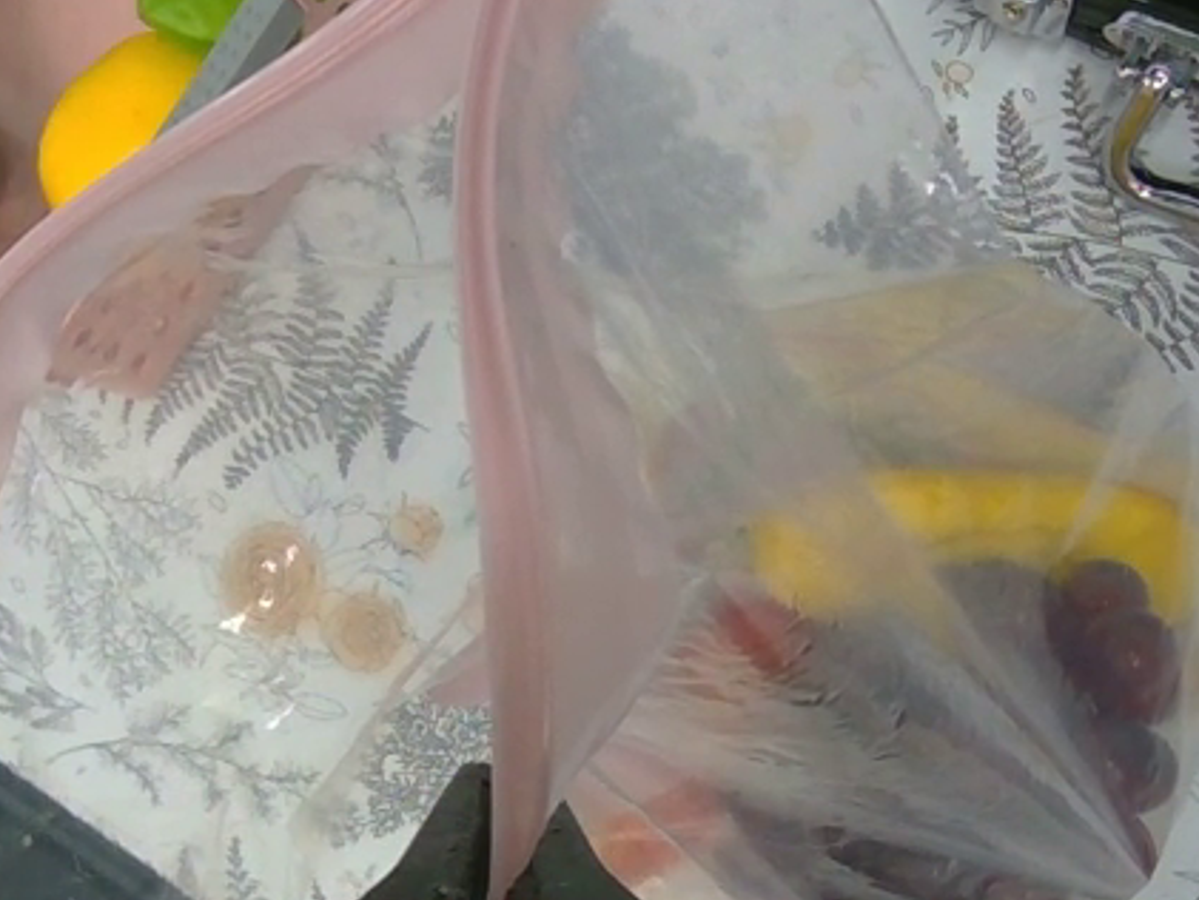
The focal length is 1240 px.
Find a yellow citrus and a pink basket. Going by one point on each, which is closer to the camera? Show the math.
Yellow citrus: at (118, 103), depth ≈ 38.6 cm
Pink basket: at (7, 12), depth ≈ 47.5 cm
Compare the depths: 38.6 < 47.5
Closer to the camera: yellow citrus
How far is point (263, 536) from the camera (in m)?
0.439
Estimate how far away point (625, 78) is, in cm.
39.7
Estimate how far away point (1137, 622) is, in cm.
33.0
